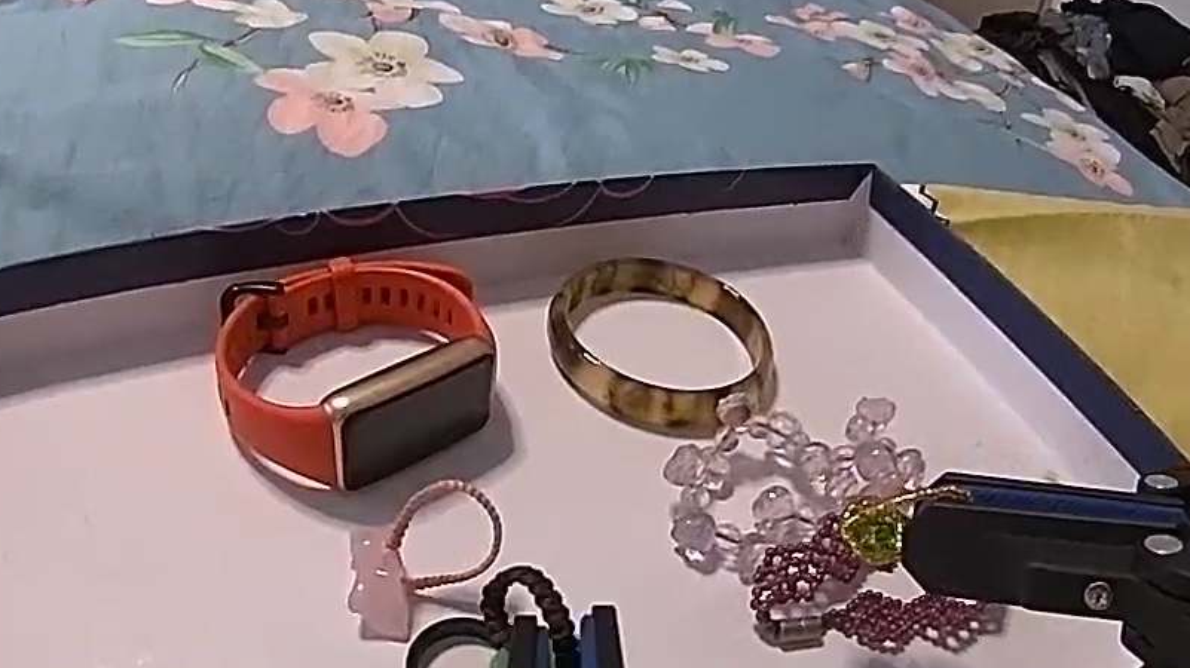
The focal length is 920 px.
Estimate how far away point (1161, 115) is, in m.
1.301
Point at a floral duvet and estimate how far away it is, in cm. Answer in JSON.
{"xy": [283, 11], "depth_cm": 53.4}
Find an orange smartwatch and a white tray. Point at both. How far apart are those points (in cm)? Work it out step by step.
Orange smartwatch: pixel (346, 389), depth ≈ 18.5 cm
White tray: pixel (73, 576), depth ≈ 17.1 cm
Offset in the image plane ≈ 7.0 cm
Depth offset = 18.5 − 17.1 = 1.4 cm
Straight-line distance = √(offset in the image plane² + depth offset²) = √(7.0² + 1.4²) = 7.1 cm
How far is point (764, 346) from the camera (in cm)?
24.6
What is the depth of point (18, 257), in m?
0.351
